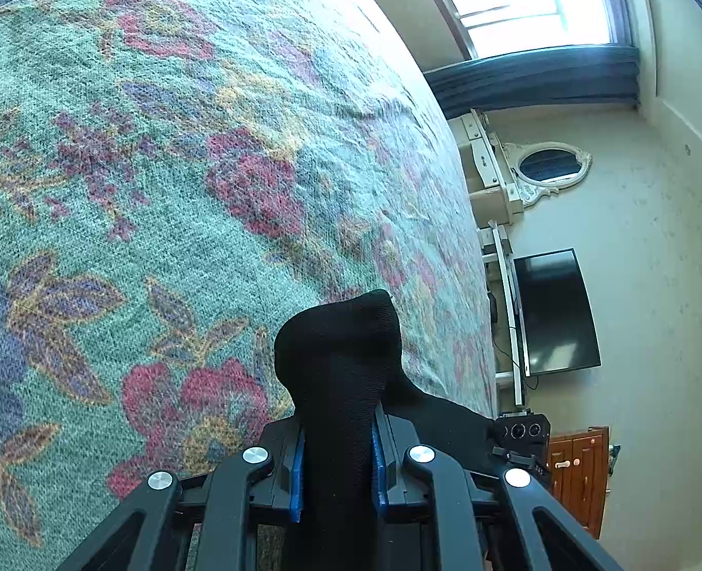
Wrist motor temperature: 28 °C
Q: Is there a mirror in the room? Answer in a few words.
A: Yes, there is a mirror.
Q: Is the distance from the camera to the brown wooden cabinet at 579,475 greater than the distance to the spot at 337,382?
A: Yes
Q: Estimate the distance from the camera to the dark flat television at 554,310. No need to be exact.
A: 1818 mm
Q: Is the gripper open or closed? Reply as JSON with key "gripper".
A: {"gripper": "closed"}
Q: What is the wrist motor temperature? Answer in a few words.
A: 28 °C
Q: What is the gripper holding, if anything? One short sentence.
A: It is holding a piece of black fabric.
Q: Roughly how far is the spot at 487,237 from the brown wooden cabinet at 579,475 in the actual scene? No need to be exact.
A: 1781 mm
